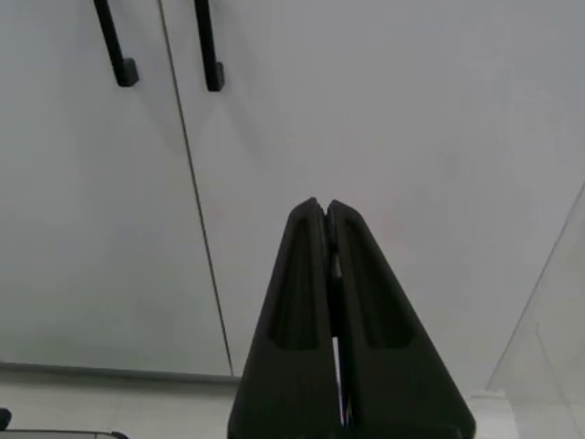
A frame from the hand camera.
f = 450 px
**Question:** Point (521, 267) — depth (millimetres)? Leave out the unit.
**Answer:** 490

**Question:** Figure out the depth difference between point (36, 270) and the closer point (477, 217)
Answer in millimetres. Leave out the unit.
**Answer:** 123

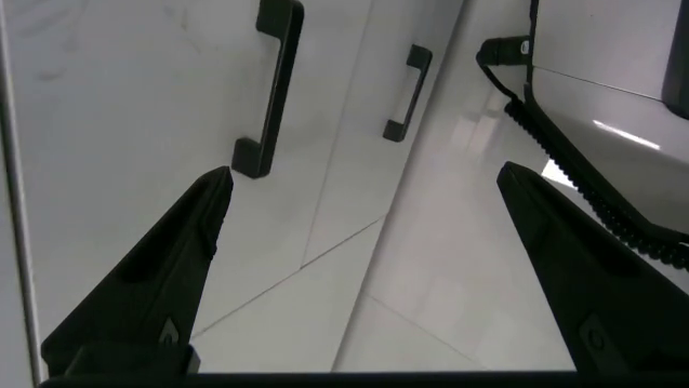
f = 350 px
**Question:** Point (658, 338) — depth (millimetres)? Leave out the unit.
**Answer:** 66

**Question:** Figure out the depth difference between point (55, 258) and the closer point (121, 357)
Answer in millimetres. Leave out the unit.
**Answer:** 84

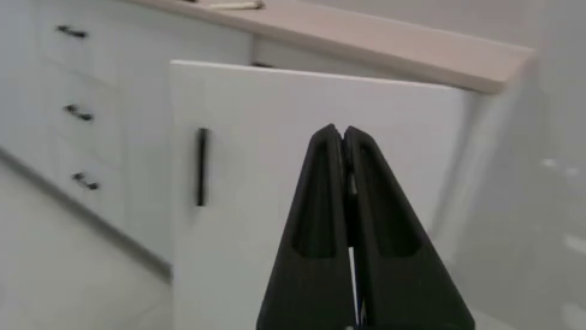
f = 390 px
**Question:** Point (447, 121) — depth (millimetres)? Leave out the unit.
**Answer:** 525

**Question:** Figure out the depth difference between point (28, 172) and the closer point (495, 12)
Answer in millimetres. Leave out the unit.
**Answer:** 601

